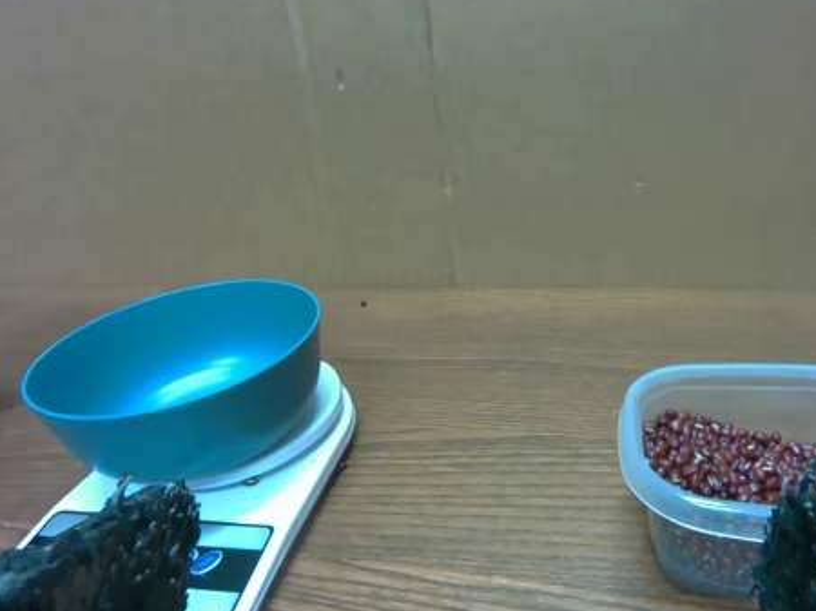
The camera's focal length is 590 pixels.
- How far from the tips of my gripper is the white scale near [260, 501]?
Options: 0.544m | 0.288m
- 0.288m
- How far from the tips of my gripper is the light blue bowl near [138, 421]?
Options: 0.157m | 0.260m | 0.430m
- 0.260m
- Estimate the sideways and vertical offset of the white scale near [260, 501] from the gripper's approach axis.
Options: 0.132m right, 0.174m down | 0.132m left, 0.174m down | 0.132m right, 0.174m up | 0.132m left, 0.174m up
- 0.132m left, 0.174m down
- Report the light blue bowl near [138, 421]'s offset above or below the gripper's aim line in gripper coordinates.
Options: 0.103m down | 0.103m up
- 0.103m down
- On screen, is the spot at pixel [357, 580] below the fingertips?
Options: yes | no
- yes
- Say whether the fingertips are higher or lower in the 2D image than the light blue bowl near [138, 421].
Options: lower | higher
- lower
